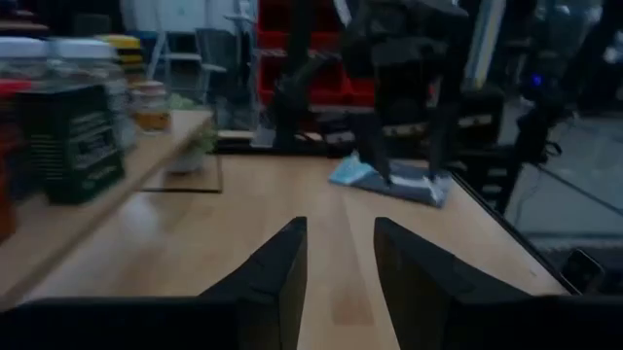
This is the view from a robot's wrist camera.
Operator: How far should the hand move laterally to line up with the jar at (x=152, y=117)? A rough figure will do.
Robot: I'd say 0.20 metres left.
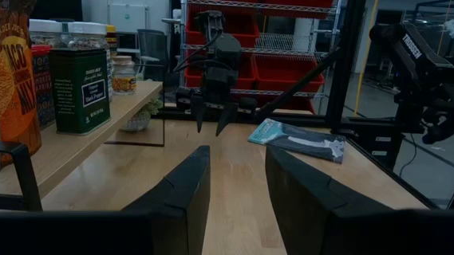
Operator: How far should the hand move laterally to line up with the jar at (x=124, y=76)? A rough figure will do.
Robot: I'd say 0.16 metres left.
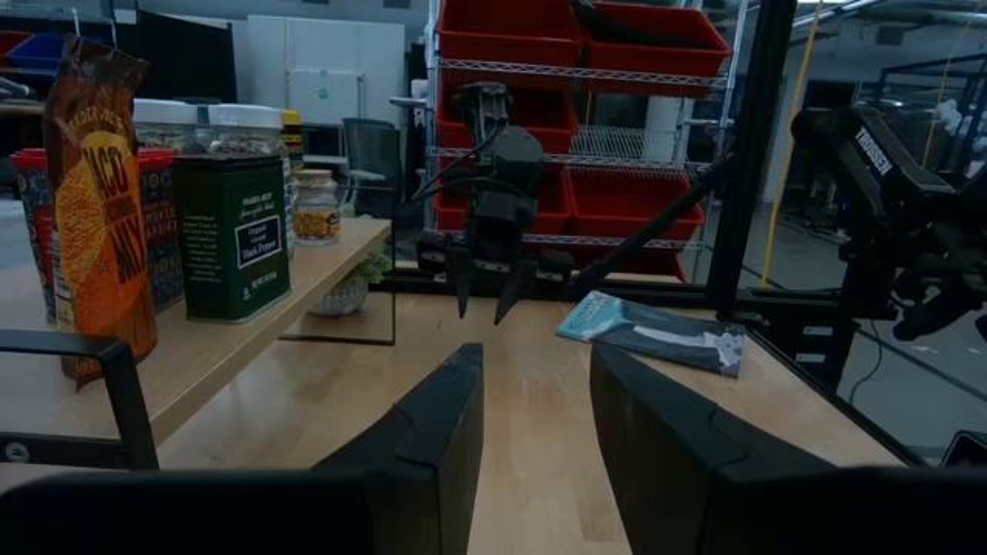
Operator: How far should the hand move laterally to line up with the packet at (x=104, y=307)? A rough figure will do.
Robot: I'd say 0.16 metres left.
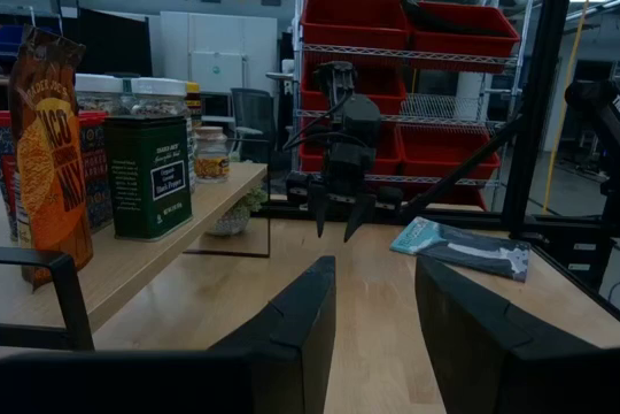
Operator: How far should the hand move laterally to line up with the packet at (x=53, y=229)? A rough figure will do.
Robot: I'd say 0.16 metres left.
